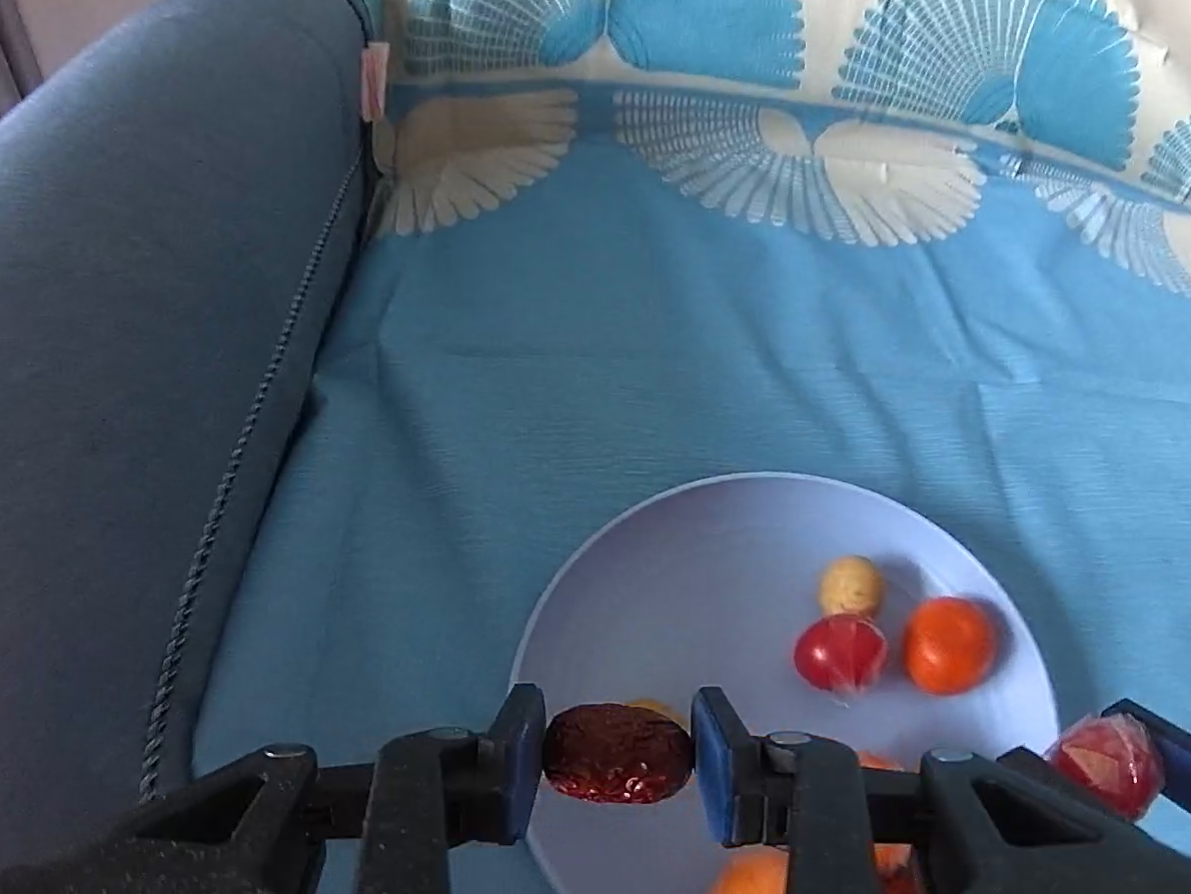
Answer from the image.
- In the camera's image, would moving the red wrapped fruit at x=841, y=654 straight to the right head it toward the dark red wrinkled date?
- No.
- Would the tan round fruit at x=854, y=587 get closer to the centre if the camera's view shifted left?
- No.
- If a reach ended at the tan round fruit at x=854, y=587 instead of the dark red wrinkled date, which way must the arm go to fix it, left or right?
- Left.
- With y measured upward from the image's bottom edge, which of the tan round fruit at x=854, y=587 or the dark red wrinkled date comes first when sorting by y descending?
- The tan round fruit.
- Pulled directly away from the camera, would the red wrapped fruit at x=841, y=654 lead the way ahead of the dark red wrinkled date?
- Yes.
